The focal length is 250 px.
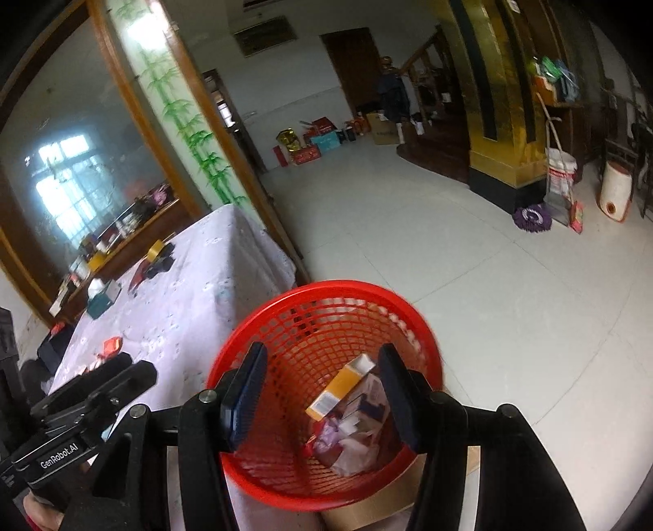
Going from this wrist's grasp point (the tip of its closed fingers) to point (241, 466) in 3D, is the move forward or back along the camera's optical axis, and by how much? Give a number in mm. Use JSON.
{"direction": "forward", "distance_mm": 26}

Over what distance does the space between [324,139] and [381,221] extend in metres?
2.628

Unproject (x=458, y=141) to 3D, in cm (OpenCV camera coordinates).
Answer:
(127.9, -131.1, 181.6)

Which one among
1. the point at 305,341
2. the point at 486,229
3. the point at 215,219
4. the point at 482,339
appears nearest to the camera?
the point at 305,341

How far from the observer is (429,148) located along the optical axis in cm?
216.4

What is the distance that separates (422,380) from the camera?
8.2 centimetres

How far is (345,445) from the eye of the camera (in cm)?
24.0

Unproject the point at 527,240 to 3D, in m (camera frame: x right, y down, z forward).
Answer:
(1.239, -0.253, 1.120)

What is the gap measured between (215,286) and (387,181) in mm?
2197

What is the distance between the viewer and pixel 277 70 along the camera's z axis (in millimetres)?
3022

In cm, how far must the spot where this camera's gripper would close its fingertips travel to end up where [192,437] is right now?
8.5

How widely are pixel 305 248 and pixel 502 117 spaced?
1682 mm

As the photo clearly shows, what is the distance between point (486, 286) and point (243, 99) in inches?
169.81

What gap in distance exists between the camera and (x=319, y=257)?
1.738 meters

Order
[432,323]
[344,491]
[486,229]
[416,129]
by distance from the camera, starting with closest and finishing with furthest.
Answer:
[344,491]
[432,323]
[486,229]
[416,129]

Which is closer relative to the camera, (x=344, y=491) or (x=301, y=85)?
(x=344, y=491)

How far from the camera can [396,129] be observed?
105.72 inches

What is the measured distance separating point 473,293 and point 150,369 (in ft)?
4.165

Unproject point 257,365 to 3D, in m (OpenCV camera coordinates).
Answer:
(-0.027, 0.035, 0.099)

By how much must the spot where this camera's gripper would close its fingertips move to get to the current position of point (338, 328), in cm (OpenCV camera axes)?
(1.7, 1.6, 15.2)

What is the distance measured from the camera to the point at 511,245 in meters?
1.153

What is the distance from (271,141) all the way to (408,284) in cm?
373.6

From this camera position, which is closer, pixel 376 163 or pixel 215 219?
pixel 215 219

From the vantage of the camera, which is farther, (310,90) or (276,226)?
(310,90)

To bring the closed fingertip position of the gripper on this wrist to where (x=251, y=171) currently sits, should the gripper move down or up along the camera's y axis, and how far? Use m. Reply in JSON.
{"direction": "up", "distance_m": 0.495}

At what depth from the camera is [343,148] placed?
3523mm

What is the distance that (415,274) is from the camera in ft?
4.265
